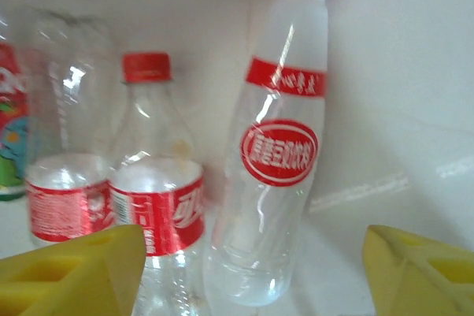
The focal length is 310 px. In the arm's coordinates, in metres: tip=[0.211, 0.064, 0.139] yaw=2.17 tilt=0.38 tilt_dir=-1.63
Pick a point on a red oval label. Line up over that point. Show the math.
Red oval label: at (280, 150)
Where the gripper would land: (296, 163)
Offset right in the image ≈ -0.009 m
Offset up in the image ≈ 0.007 m
Image right, in the arm's axes = (cos(yaw), sin(yaw)) = (cos(2.17), sin(2.17)) = (-0.564, 0.826)
Image up, in the arm's axes = (-sin(yaw), cos(yaw)) = (-0.826, -0.564)
Move = offset right × image right + offset up × image up = -0.009 × (-0.564, 0.826) + 0.007 × (-0.826, -0.564) = (-0.001, -0.011) m
Goal = tip + move = (0.211, 0.064) + (-0.001, -0.011) = (0.210, 0.053) m
Distance to move = √((-0.001)² + (-0.011)²) = 0.011 m
Lined up before the move (within 0.02 m)? 0.011 < 0.02, so yes
